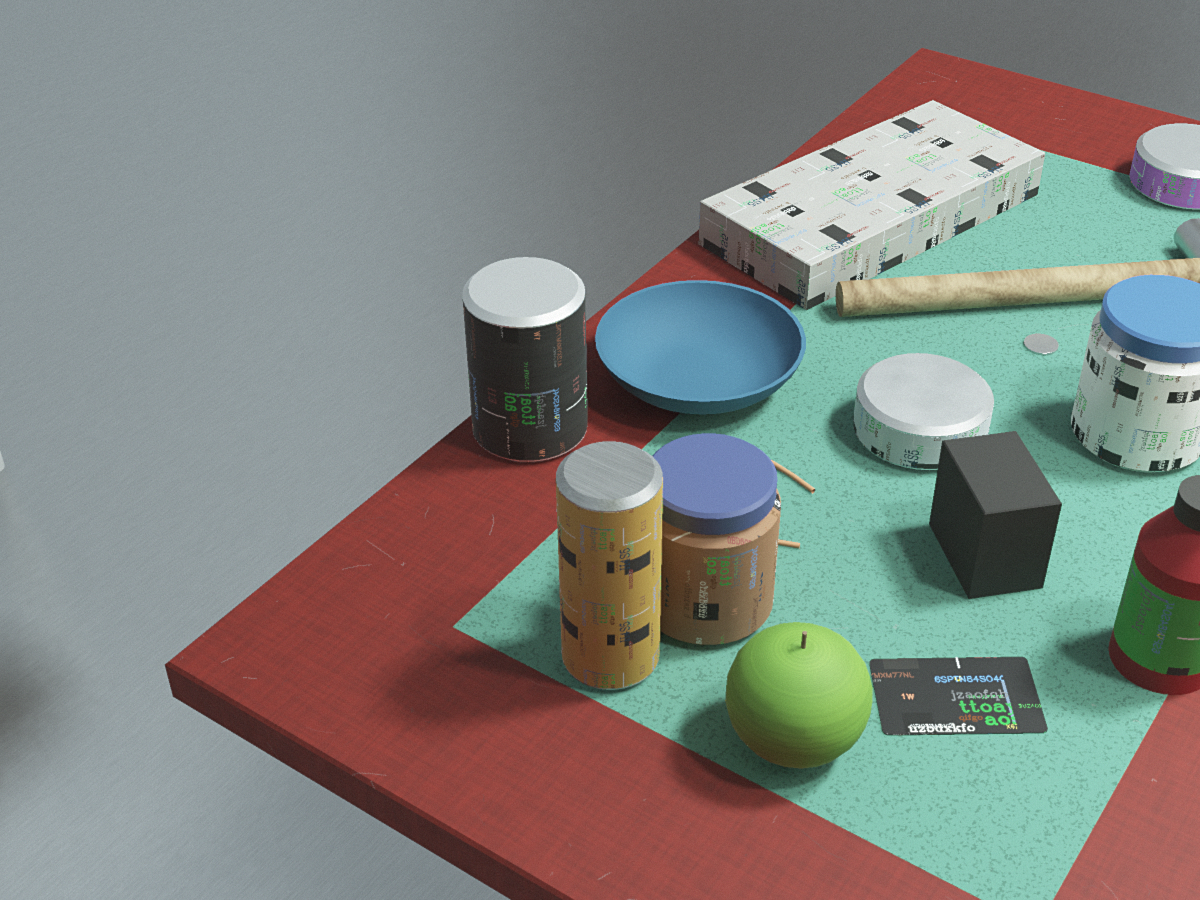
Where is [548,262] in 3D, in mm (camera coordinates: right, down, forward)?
(-32, -115, 984)

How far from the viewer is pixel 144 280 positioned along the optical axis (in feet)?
8.09

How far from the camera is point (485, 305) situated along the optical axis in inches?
37.33

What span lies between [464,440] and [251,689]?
0.23 m

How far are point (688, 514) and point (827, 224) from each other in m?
0.40

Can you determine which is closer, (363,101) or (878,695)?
(878,695)

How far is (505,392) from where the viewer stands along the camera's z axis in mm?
970

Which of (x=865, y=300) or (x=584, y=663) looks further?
(x=865, y=300)

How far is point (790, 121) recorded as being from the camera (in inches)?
112.20

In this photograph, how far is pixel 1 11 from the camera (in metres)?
3.25

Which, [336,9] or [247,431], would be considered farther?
[336,9]

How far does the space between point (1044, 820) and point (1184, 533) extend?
0.16 metres

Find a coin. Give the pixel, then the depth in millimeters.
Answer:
[1041,344], 1097 millimeters

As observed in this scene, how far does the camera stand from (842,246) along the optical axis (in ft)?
3.71

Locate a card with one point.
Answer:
(956, 696)

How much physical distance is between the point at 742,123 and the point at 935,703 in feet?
6.97

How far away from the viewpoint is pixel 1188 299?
0.97 m

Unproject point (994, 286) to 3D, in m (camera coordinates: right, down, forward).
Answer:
(0.275, -0.114, 1.119)

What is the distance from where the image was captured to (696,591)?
33.47 inches
